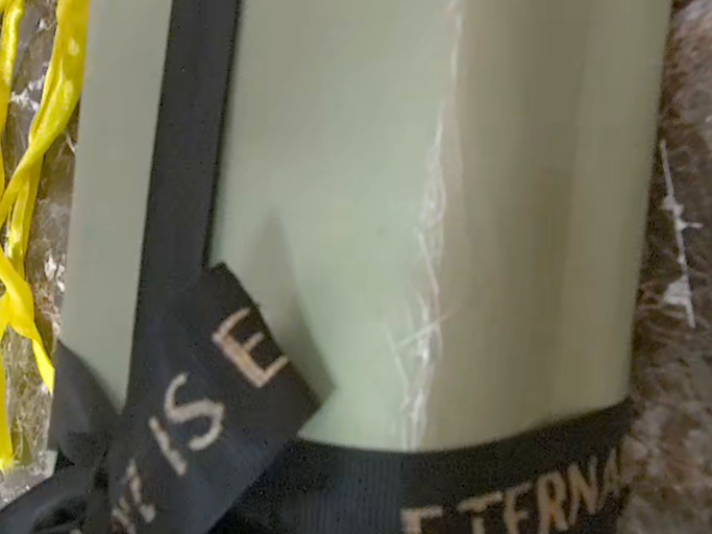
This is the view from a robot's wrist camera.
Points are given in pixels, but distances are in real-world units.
point-to-point distance the spot at 566,79–the spot at 488,334: 4cm
distance from camera to the spot at 366,368: 10cm
distance camera to the spot at 470,37: 10cm
the spot at 262,302 distance from lens: 11cm
camera-to-spot at 349,308 distance: 10cm
